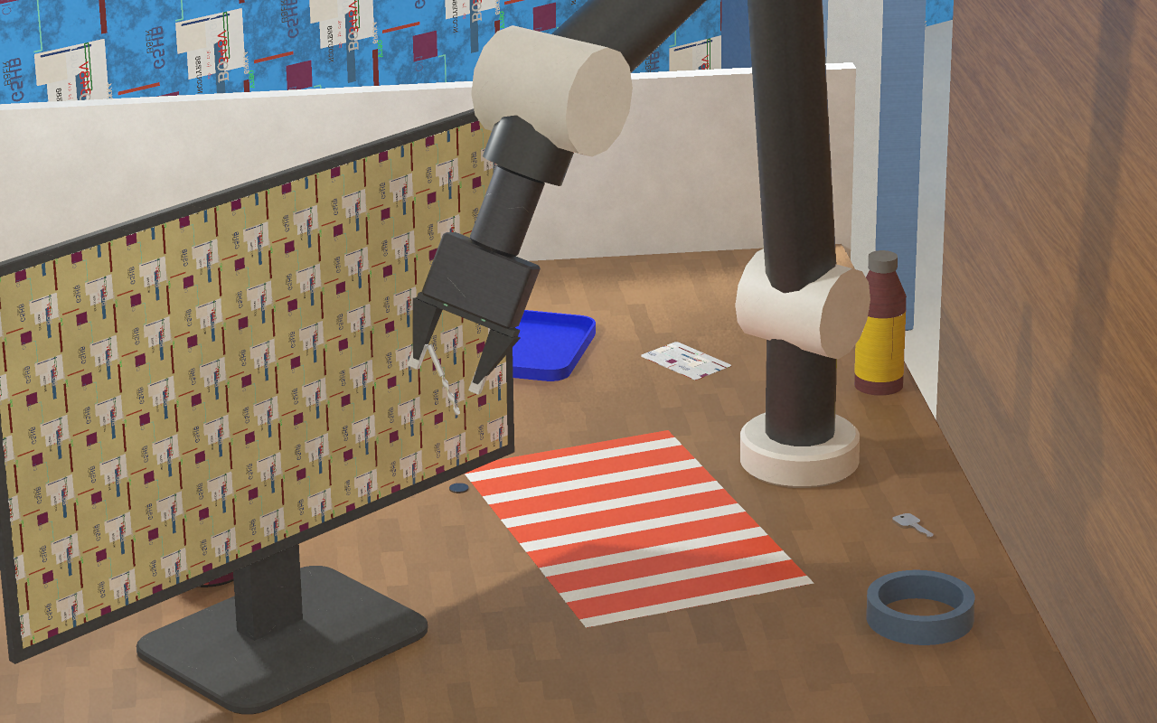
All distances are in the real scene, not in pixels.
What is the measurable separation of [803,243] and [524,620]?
454mm

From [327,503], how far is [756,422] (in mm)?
527

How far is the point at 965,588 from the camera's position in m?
2.760

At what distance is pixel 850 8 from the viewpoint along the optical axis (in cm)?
460.4

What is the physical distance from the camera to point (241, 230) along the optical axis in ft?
8.369

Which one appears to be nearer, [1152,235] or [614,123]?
[614,123]

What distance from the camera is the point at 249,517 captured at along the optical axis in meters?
2.652

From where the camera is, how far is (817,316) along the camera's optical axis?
2.919m

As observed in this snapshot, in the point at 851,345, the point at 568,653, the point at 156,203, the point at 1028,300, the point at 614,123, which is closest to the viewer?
the point at 614,123

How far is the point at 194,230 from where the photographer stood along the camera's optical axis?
2.515 metres

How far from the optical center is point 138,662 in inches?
106.32

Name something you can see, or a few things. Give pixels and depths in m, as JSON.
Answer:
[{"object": "card", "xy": [686, 361], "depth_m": 3.275}]

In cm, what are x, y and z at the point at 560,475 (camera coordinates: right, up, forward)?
(-1.7, -11.2, 302.9)

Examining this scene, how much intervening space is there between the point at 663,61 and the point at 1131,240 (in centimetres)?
332.6

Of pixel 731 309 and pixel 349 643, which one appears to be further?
pixel 731 309

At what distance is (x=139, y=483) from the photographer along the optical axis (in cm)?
255.3

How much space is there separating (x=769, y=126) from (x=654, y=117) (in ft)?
2.093

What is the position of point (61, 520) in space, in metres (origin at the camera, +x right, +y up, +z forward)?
(-0.420, -0.129, 2.505)
